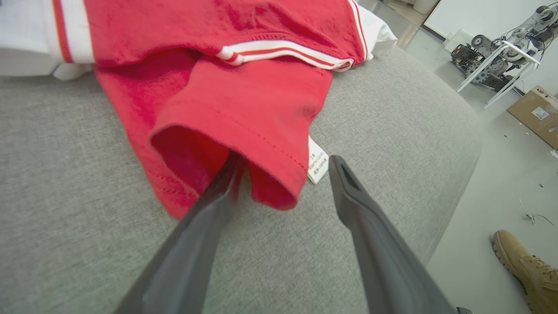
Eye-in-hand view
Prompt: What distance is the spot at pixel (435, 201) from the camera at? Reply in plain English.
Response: Depth: 0.202 m.

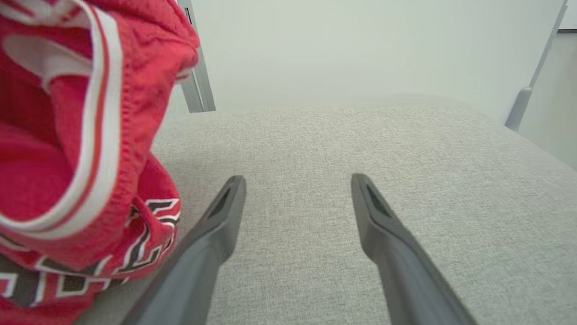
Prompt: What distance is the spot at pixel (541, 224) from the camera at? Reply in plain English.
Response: Depth: 0.218 m.

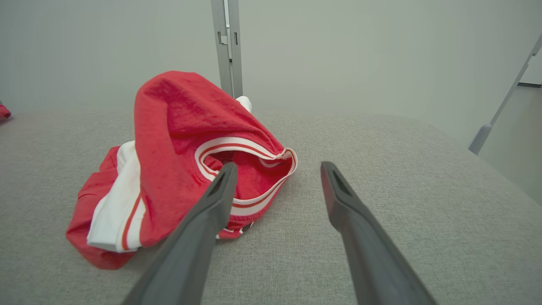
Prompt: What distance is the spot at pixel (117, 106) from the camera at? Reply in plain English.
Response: Depth: 0.808 m.

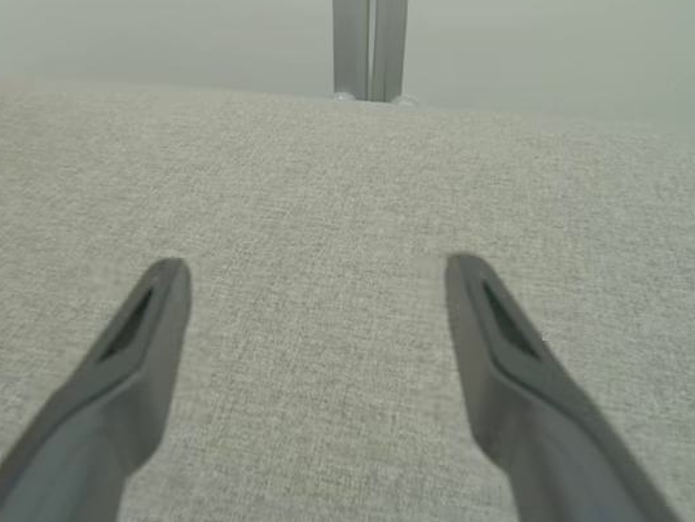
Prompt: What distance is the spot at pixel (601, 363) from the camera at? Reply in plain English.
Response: Depth: 0.212 m.

